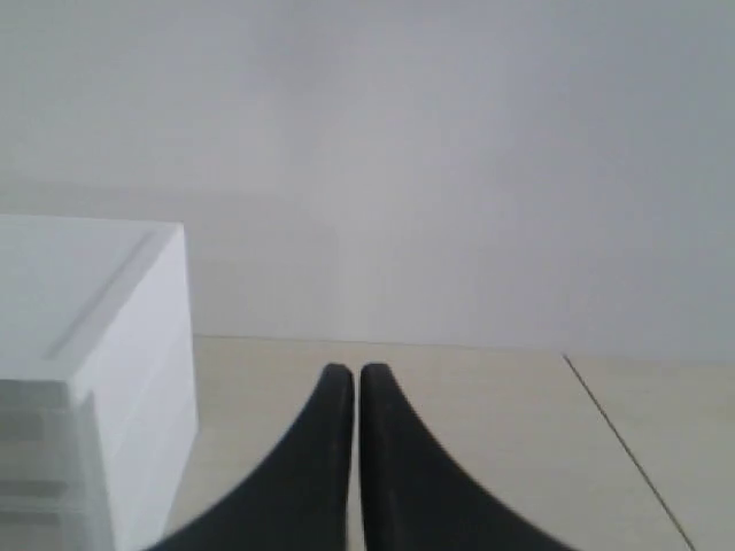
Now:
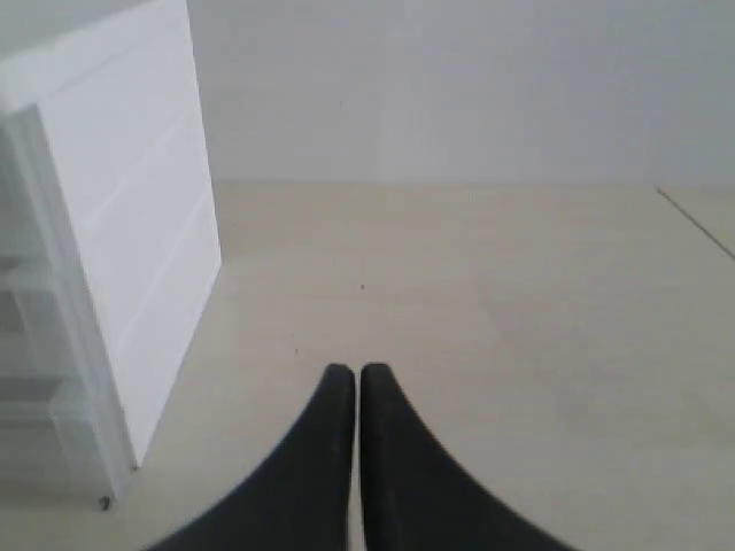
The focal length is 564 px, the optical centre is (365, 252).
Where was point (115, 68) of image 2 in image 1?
[135, 336]
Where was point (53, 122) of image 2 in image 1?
[97, 403]
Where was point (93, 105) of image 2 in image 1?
[120, 372]
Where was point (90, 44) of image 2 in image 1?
[122, 332]
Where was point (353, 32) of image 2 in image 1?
[313, 232]
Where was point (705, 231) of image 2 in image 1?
[592, 405]
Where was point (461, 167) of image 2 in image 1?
[400, 334]
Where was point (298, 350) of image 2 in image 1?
hidden
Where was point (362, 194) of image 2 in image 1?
[316, 356]
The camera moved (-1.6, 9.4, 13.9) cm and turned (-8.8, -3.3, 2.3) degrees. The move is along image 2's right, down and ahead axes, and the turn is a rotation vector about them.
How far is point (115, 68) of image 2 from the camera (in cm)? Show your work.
Same point in image 1: (135, 336)
Lens distortion: small
Corrected for the turn = (135, 336) rotated by (8.8, 3.3, -2.3) degrees = (176, 256)
Parallax in y = 256 - 68 = 188 px
Pixels from centre = 256 - 252 = 4 px
Depth = (focal length * move down - pixels from centre * move ahead) / parallax = (564 * 9.4 - 4 * 13.9) / 188 = (5301.6 - 55.6) / 188 = 5246 / 188 = 27.9 cm
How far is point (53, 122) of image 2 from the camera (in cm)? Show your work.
Same point in image 1: (97, 403)
Lens distortion: small
Corrected for the turn = (97, 403) rotated by (8.8, 3.3, -2.3) degrees = (147, 320)
Parallax in y = 320 - 122 = 198 px
Pixels from centre = 320 - 252 = 68 px
Depth = (focal length * move down - pixels from centre * move ahead) / parallax = (564 * 9.4 - 68 * 13.9) / 198 = (5301.6 - 945.2) / 198 = 4356.4 / 198 = 22.0 cm
